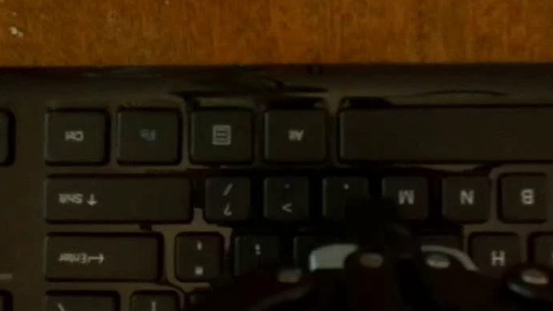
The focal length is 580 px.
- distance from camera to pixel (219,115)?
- About 0.188 m from the camera.
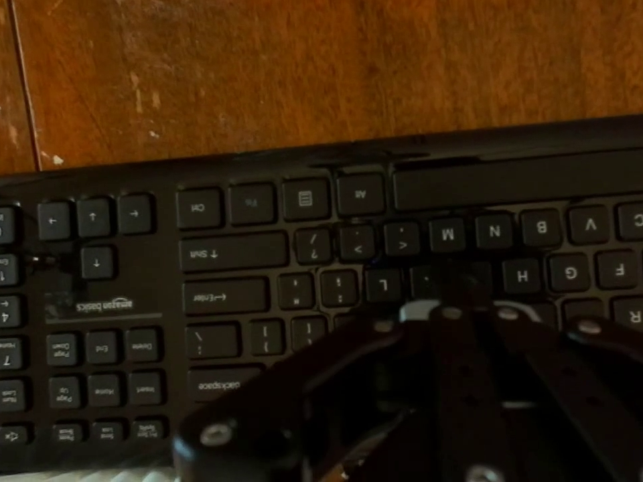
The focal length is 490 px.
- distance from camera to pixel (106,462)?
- About 0.227 m from the camera.
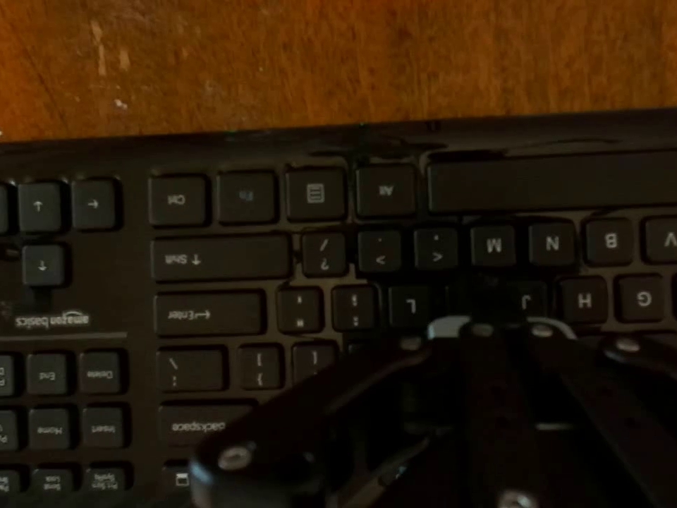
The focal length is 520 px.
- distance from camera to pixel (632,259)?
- About 0.161 m from the camera.
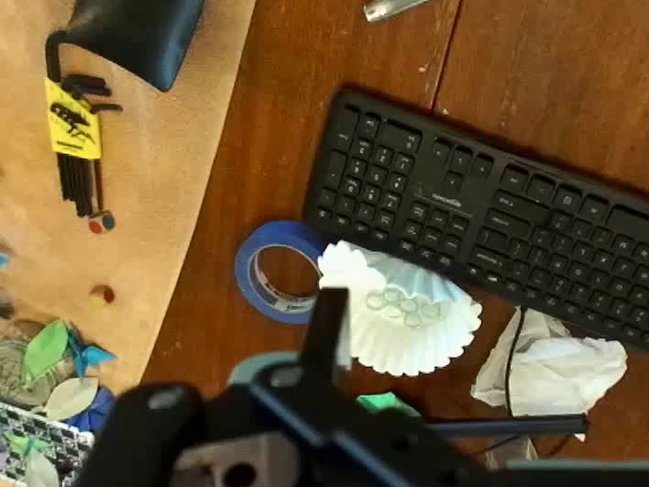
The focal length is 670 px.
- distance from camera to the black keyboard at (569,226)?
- About 0.556 m from the camera.
